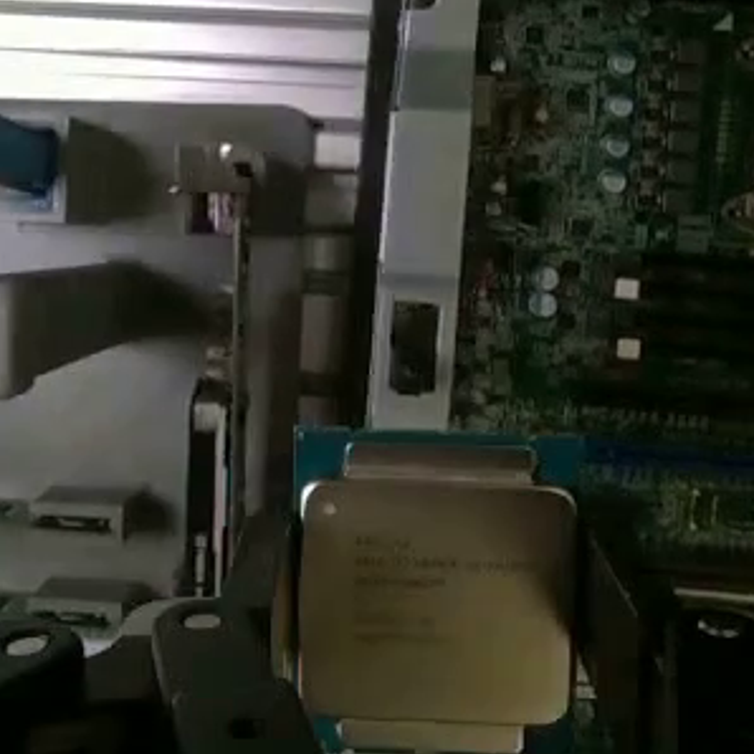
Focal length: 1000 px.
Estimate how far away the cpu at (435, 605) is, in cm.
13.6
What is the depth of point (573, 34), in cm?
35.5
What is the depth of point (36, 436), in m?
0.382
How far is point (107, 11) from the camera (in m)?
0.382
